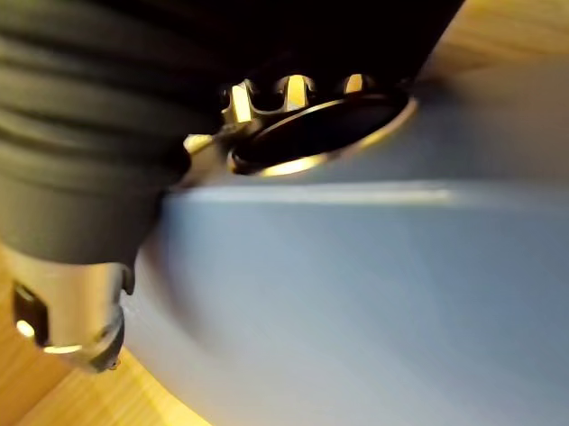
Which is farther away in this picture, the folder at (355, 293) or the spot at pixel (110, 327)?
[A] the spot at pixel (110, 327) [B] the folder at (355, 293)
A
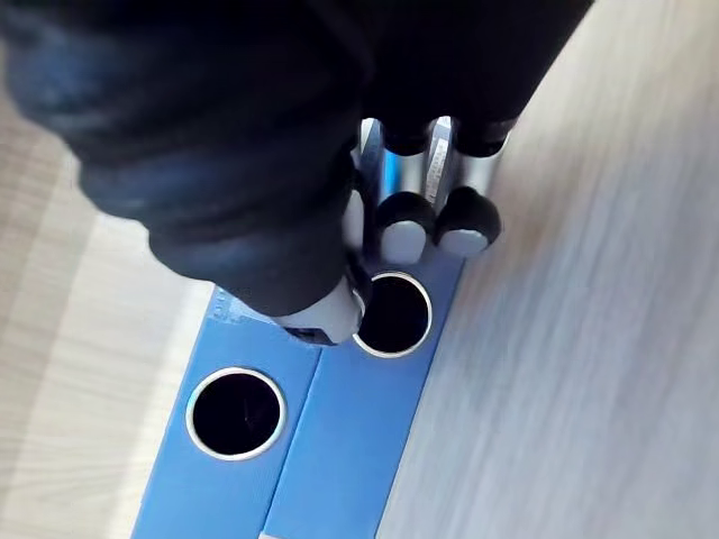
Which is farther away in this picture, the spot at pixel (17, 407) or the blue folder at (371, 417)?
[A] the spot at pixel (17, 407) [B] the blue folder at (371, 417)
A
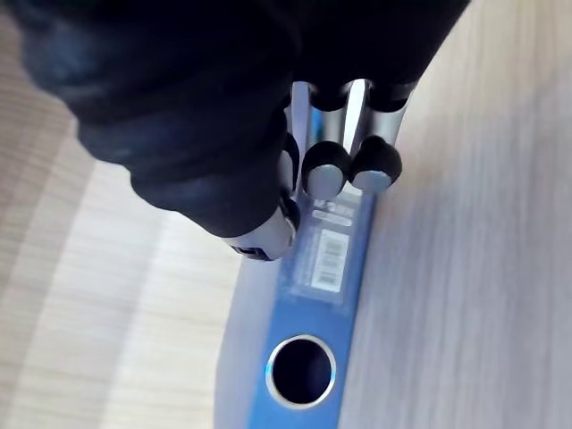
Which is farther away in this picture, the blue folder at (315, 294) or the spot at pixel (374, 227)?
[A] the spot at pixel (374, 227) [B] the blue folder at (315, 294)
A
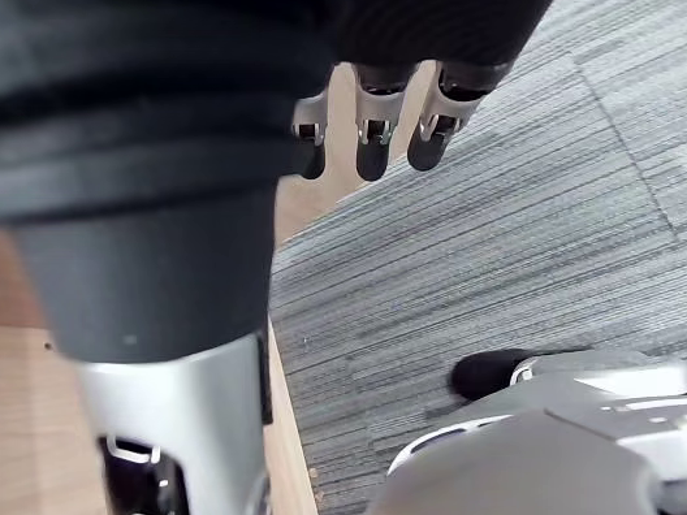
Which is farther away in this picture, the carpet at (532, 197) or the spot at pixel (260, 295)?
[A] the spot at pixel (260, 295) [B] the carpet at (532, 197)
B
